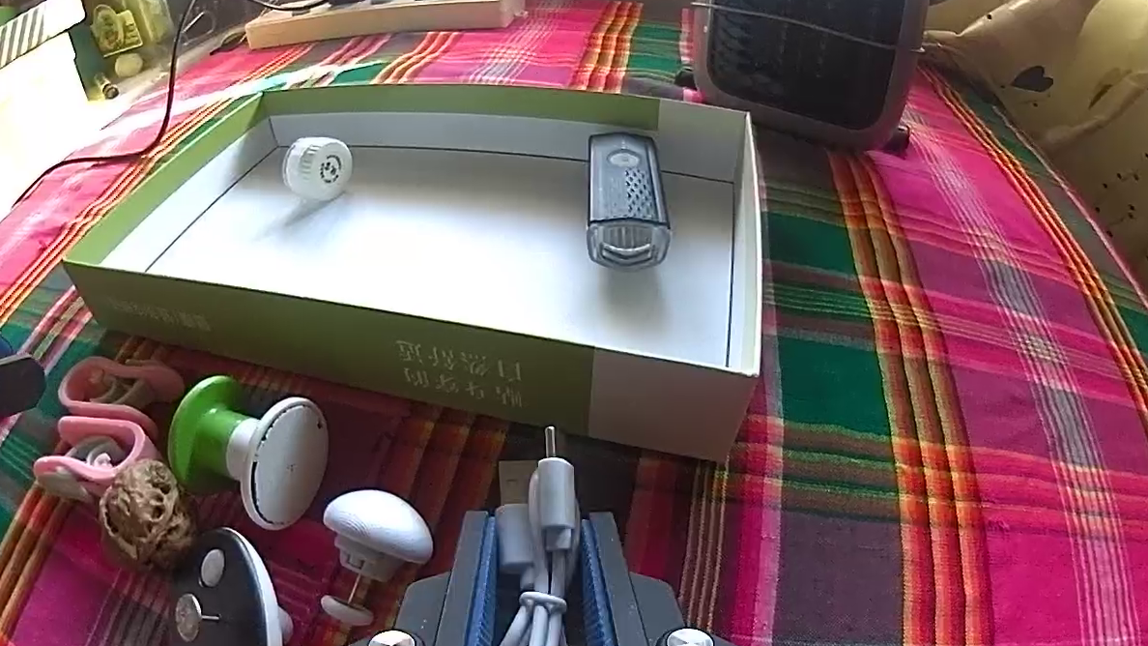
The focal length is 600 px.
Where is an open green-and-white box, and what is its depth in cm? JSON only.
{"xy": [381, 341], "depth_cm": 15.0}
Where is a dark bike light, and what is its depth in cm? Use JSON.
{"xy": [626, 211], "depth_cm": 18.6}
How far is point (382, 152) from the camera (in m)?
0.268
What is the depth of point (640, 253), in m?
0.191
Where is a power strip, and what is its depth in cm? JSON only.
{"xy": [386, 8], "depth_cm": 41.0}
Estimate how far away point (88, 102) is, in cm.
44.0
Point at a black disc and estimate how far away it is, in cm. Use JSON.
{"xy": [221, 617], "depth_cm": 11.0}
